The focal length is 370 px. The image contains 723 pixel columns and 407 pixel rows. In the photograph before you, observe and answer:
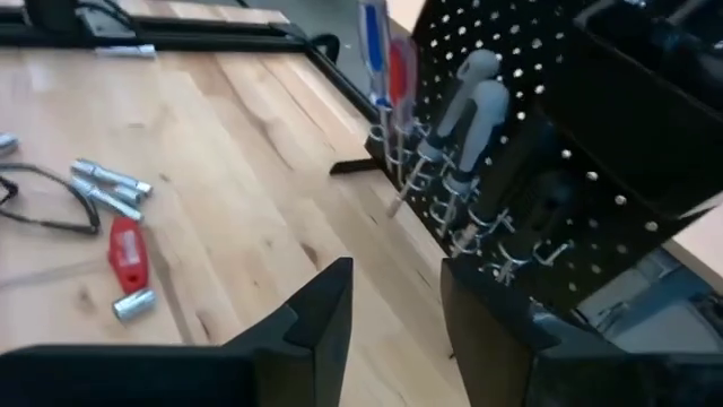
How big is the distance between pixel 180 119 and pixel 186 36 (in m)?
0.201

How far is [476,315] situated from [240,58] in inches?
25.08

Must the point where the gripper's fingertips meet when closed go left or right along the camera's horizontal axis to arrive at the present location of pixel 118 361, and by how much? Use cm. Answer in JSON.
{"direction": "left", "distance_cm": 3.4}

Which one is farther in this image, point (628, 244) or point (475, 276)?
point (628, 244)

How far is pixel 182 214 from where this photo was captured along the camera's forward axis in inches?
14.01

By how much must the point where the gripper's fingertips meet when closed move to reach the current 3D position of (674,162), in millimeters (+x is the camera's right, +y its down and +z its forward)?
(112, -35, 32)

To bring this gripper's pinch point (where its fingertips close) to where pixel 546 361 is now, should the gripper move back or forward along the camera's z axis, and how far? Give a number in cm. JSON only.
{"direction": "back", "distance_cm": 5.4}

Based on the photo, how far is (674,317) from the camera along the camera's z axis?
1.469 m

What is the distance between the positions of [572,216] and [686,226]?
0.069 metres

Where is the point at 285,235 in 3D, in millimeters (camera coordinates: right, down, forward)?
(-81, 32, 378)

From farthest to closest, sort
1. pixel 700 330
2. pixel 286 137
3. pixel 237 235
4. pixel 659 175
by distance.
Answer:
pixel 700 330 → pixel 286 137 → pixel 237 235 → pixel 659 175

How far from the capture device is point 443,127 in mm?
320

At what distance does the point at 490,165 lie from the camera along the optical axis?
0.969 feet

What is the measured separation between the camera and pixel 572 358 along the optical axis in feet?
0.165

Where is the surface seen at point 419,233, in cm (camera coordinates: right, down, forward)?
(6.9, 3.5, 44.6)

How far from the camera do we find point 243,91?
1.781 feet

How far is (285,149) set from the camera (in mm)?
476

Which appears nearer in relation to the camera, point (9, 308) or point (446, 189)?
point (9, 308)

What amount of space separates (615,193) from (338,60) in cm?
59.5

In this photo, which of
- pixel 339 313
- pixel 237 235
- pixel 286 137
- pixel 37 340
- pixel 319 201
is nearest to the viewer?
pixel 339 313

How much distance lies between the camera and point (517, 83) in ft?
1.004

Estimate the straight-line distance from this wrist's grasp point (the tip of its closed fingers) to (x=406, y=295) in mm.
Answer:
276

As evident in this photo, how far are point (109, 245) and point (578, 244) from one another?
39.0 cm

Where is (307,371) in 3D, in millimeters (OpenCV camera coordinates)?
(-8, 25, 55)

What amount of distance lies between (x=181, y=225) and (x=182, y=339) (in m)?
0.115

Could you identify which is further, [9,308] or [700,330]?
[700,330]

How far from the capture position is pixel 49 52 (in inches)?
18.21
